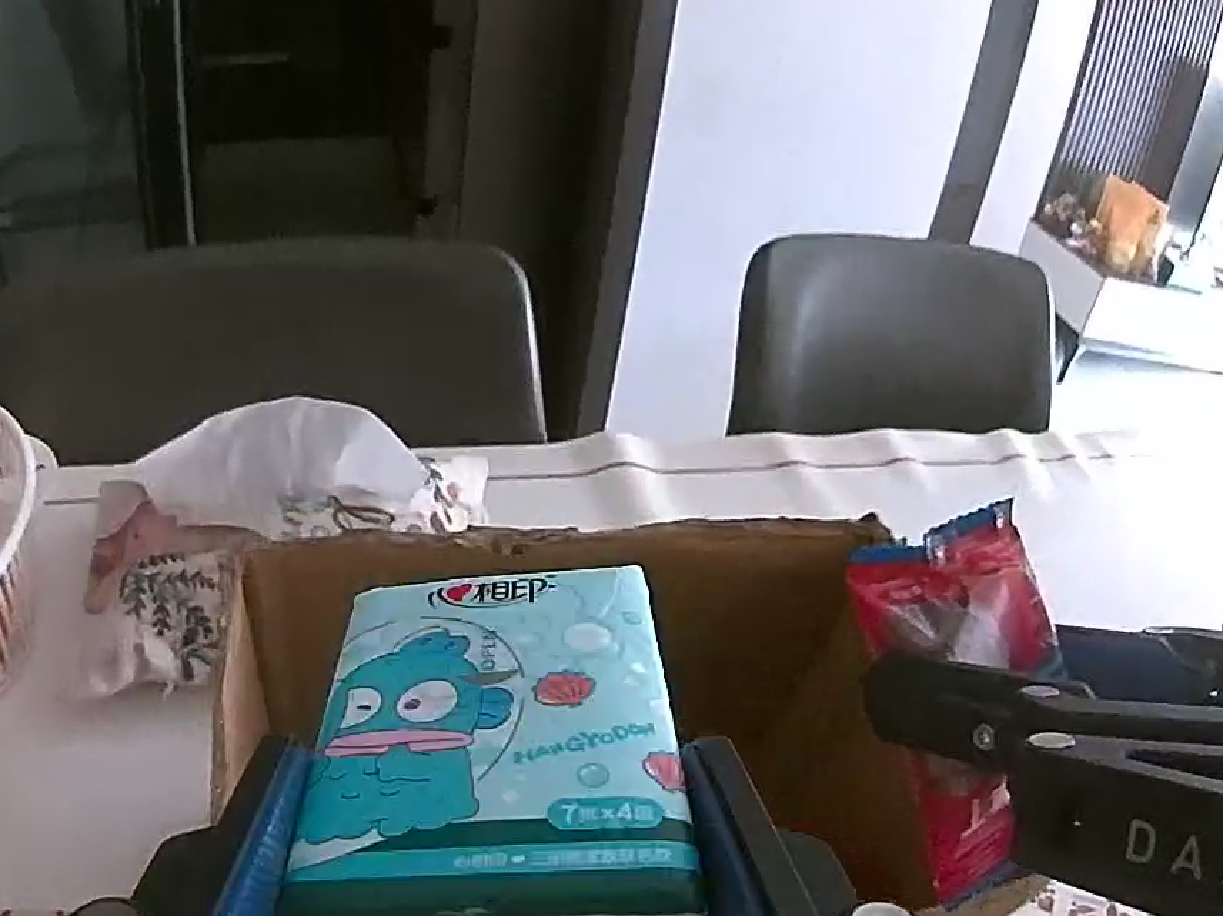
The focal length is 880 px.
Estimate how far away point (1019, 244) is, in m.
2.404
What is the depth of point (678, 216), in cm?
137.2
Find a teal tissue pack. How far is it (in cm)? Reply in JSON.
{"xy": [490, 823], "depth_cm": 10.2}
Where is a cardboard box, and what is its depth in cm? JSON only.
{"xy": [759, 637], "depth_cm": 33.3}
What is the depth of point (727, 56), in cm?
118.4
